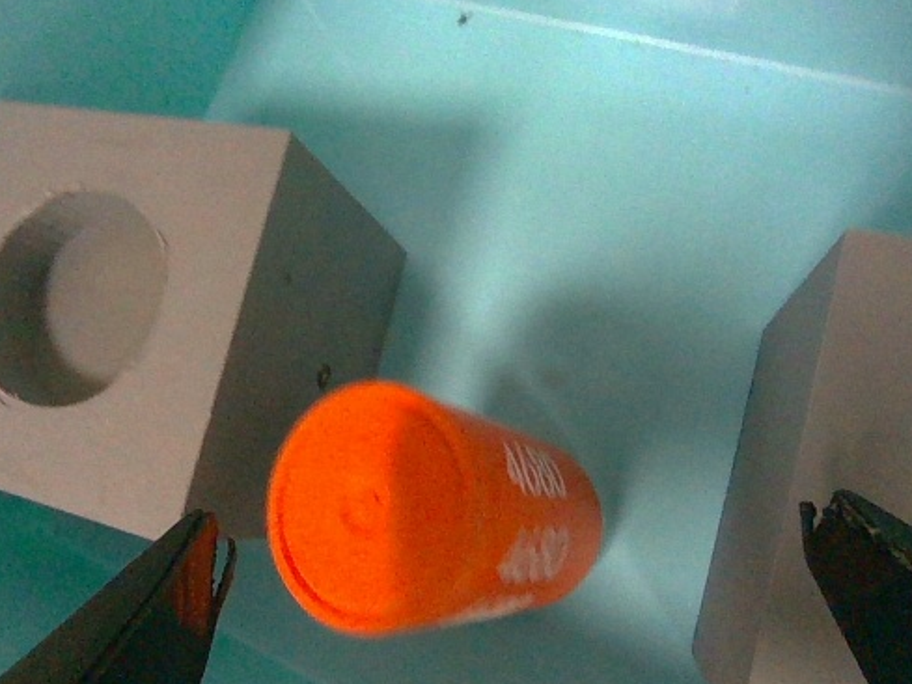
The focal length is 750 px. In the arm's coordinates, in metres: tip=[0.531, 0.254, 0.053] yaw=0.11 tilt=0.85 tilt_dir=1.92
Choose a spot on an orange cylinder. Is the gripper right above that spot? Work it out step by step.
Orange cylinder: pixel (426, 511)
Going straight down, the gripper lands at: (493, 520)
Error right in the image ≈ -0.010 m
Error up in the image ≈ 0.001 m
Image right, in the arm's axes = (cos(yaw), sin(yaw)) = (cos(0.11), sin(0.11)) = (0.994, 0.110)
Image up, in the arm's axes = (-sin(yaw), cos(yaw)) = (-0.110, 0.994)
Move = error right · image right + error up · image up = -0.010 · (0.994, 0.110) + 0.001 · (-0.110, 0.994) = (-0.010, 0.000) m
New position = tip + move = (0.531, 0.254) + (-0.010, 0.000) = (0.521, 0.254) m
Length of the move = √((-0.010)² + 0.000²) = 0.010 m
Lined up (within 0.02 m)? 0.010 < 0.02, so yes
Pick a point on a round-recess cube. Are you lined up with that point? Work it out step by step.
Round-recess cube: pixel (110, 323)
Going straight down, the gripper lands at: (493, 520)
Error right in the image ≈ -0.097 m
Error up in the image ≈ 0.048 m
Image right, in the arm's axes = (cos(yaw), sin(yaw)) = (cos(0.11), sin(0.11)) = (0.994, 0.110)
Image up, in the arm's axes = (-sin(yaw), cos(yaw)) = (-0.110, 0.994)
Move = error right · image right + error up · image up = -0.097 · (0.994, 0.110) + 0.048 · (-0.110, 0.994) = (-0.102, 0.037) m
New position = tip + move = (0.531, 0.254) + (-0.102, 0.037) = (0.429, 0.291) m
Length of the move = √((-0.102)² + 0.037²) = 0.109 m
Lined up (within 0.02 m)? 0.109 ≥ 0.02, so no
